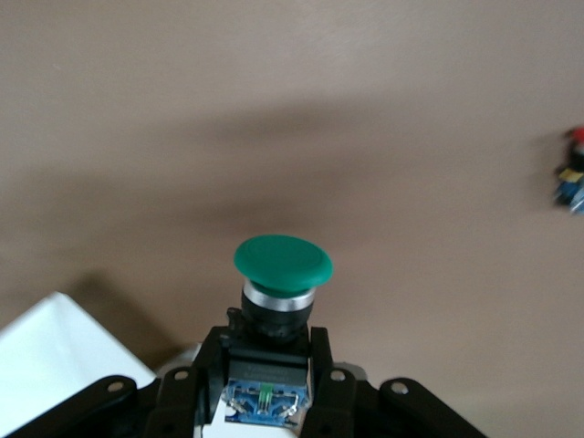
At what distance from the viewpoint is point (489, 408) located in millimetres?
477

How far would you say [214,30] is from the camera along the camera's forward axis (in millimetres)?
311

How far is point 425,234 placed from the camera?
1.246 ft

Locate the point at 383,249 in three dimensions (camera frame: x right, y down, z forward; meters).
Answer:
(0.098, 0.032, 0.389)

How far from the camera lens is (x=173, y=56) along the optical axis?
32.0 cm

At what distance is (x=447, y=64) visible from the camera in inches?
12.41

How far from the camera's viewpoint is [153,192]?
37.3 cm

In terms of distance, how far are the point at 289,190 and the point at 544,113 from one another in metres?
0.252

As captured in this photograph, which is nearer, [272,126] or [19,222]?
[272,126]

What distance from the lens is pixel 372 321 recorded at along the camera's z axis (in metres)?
0.427

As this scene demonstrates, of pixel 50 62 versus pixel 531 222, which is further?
pixel 531 222

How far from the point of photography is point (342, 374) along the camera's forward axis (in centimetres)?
11.6

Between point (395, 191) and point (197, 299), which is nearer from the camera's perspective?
point (395, 191)

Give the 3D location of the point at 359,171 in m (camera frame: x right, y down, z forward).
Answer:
(0.066, -0.050, 0.356)

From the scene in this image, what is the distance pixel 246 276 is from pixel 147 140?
271mm

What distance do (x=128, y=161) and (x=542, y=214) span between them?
0.434m

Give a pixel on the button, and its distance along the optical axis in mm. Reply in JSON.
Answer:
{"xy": [282, 265], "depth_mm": 135}

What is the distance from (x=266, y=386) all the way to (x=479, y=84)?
317 mm
